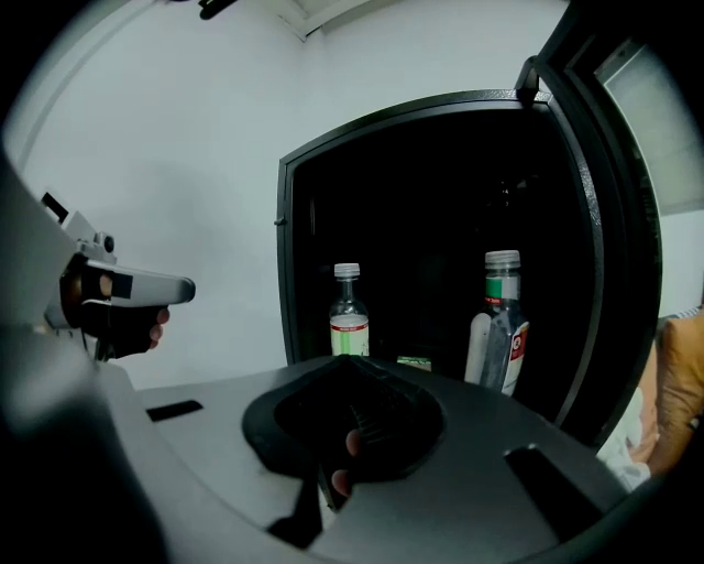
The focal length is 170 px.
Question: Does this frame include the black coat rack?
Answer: nope

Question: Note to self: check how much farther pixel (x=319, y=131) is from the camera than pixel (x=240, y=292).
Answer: approx. 78mm

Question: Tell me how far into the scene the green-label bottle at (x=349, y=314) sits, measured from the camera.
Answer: approx. 244mm

